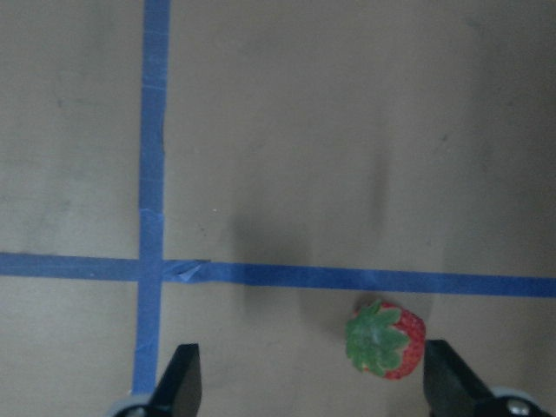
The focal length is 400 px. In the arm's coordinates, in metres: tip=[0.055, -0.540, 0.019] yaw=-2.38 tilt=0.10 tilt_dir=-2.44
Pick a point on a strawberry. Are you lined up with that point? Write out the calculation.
Strawberry: pixel (385, 334)
Spot straight below the gripper: (301, 330)
Error right in the picture ~ 0.030 m
Error up in the picture ~ 0.008 m
Picture right, in the arm's axes = (cos(yaw), sin(yaw)) = (cos(-2.38), sin(-2.38)) = (-0.724, -0.690)
Picture up, in the arm's axes = (-sin(yaw), cos(yaw)) = (0.690, -0.724)
Move = error right * picture right + error up * picture up = 0.030 * (-0.724, -0.690) + 0.008 * (0.690, -0.724) = (-0.016, -0.026) m
Target = tip + move = (0.055, -0.540) + (-0.016, -0.026) = (0.039, -0.566) m
Length of the move = sqrt((-0.016)**2 + (-0.026)**2) = 0.031 m
Lined up (within 0.02 m)? 0.031 >= 0.02, so no
